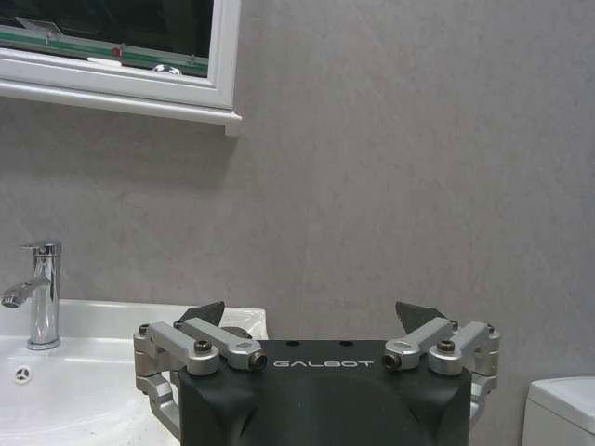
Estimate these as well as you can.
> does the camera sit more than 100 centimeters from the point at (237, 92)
no
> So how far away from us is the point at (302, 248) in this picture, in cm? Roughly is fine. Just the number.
79
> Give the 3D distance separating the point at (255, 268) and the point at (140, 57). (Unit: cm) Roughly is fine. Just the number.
46
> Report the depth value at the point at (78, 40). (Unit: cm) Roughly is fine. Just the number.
63
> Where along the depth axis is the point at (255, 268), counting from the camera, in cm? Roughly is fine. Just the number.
77
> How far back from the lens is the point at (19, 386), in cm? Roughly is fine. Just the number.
57
